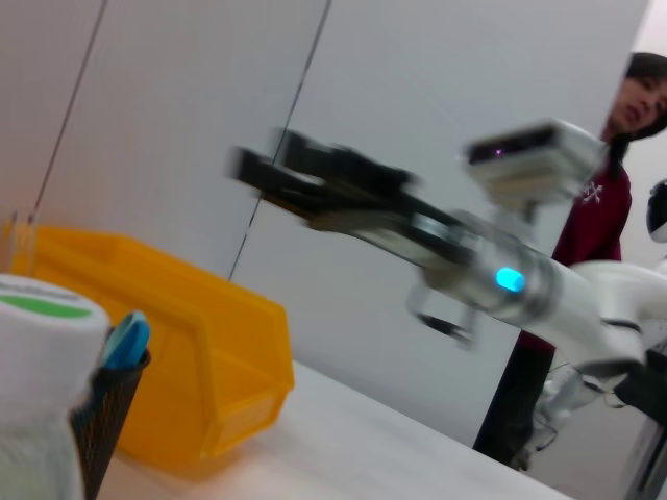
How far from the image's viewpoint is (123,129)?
58.1cm

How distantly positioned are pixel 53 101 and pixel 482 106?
1.696 feet

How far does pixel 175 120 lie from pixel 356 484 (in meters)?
0.390

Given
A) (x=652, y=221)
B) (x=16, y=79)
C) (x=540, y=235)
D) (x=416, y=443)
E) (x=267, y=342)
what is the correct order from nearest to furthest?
(x=16, y=79)
(x=267, y=342)
(x=416, y=443)
(x=540, y=235)
(x=652, y=221)

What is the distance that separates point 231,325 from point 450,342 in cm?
37.0

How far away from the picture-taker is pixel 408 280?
2.720ft

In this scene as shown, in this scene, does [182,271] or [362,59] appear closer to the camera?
[182,271]

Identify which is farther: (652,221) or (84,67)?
(652,221)

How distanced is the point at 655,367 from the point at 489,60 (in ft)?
3.858

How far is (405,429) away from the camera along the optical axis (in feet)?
2.411

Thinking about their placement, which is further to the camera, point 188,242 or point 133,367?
point 188,242

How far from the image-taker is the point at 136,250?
0.581 meters

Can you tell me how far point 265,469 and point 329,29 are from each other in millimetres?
575

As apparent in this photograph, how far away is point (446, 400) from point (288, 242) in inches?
11.55

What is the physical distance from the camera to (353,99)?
838mm

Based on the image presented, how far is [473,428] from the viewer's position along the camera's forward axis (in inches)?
31.83

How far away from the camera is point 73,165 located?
1.771 feet

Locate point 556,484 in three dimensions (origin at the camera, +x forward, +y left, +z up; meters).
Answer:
(1.888, -0.675, -0.685)

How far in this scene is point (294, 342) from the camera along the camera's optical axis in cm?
85.9

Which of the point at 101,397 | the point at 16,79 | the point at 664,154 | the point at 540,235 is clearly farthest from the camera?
the point at 664,154

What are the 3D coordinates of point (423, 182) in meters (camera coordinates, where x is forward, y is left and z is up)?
(0.824, -0.126, 0.091)

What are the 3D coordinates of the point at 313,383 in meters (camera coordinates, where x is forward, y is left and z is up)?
(0.771, 0.016, -0.160)

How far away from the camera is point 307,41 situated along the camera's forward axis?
2.732ft
